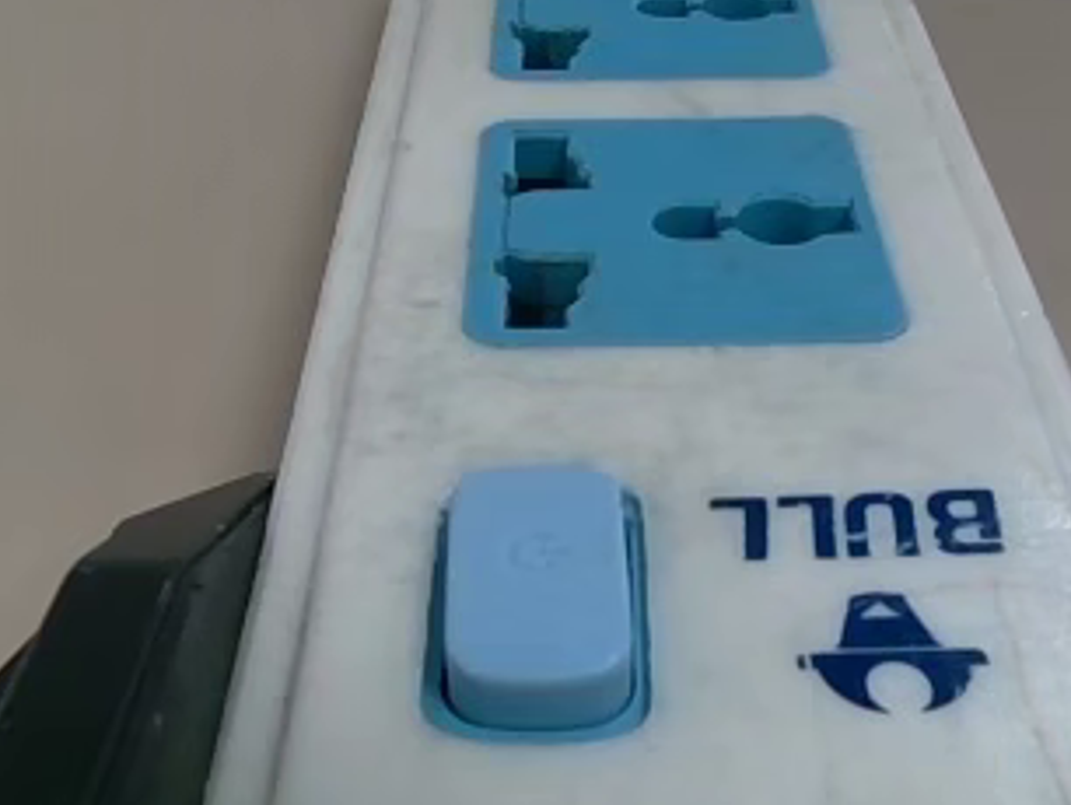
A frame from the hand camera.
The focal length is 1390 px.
What's the grasp width for the blue rocker switch near (540,600)? I need it in millimetres. That'd be about 12 millimeters.
From this vantage point, how far off is the blue rocker switch near (540,600)? I need it in millimetres. Depth: 78 millimeters.
